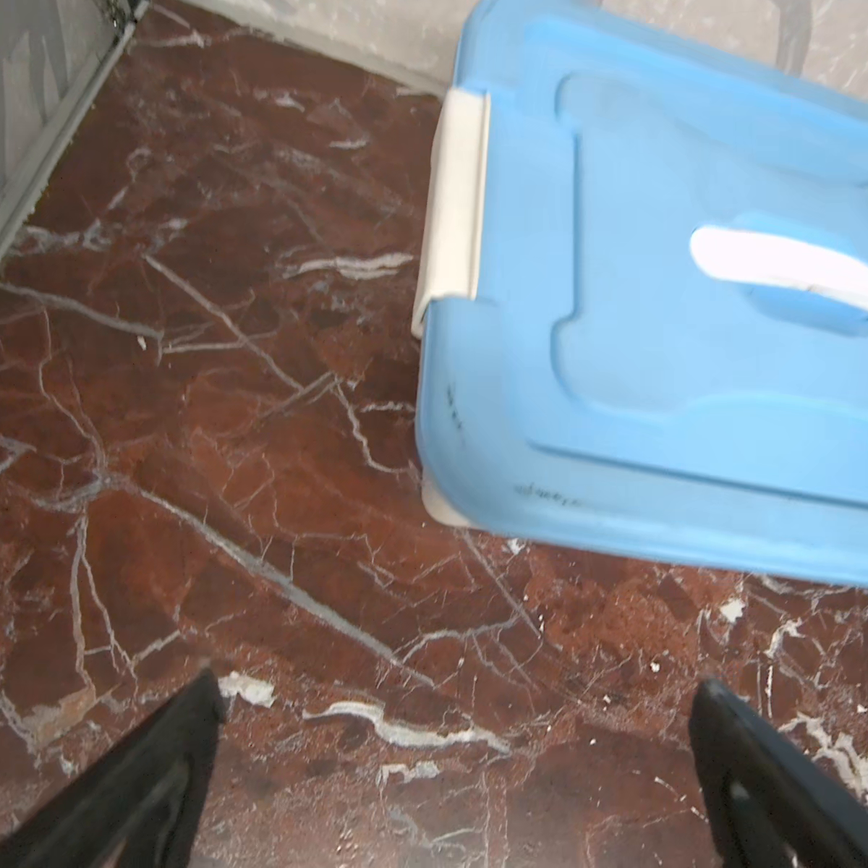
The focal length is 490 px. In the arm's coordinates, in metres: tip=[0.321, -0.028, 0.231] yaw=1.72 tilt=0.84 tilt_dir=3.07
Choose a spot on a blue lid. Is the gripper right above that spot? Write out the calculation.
Blue lid: at (853, 408)
Going straight down, the gripper lands at: (361, 652)
Offset right in the image ≈ 0.185 m
Offset up in the image ≈ 0.093 m
Image right, in the arm's axes = (cos(yaw), sin(yaw)) = (cos(1.72), sin(1.72)) = (-0.149, 0.989)
Image up, in the arm's axes = (-sin(yaw), cos(yaw)) = (-0.989, -0.149)
Move = offset right × image right + offset up × image up = 0.185 × (-0.149, 0.989) + 0.093 × (-0.989, -0.149) = (-0.120, 0.169) m
Target = tip + move = (0.321, -0.028) + (-0.120, 0.169) = (0.201, 0.141) m
Length of the move = √((-0.120)² + 0.169²) = 0.207 m
Lined up (within 0.02 m)? 0.207 ≥ 0.02, so no
